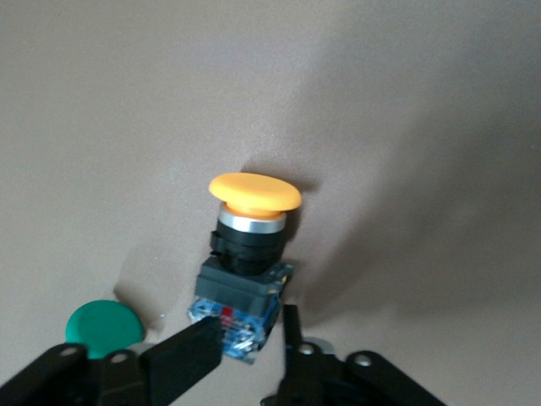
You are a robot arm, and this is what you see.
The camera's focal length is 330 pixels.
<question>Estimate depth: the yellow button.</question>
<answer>It's roughly 11.5 centimeters from the lens.</answer>
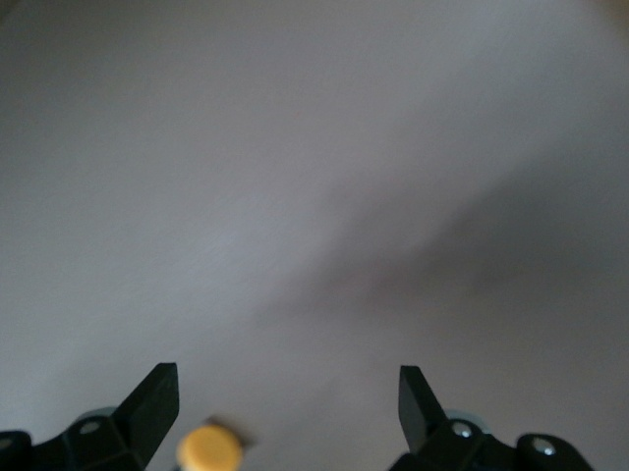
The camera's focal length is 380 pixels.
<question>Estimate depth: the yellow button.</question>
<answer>It's roughly 24.8 centimeters from the lens.</answer>
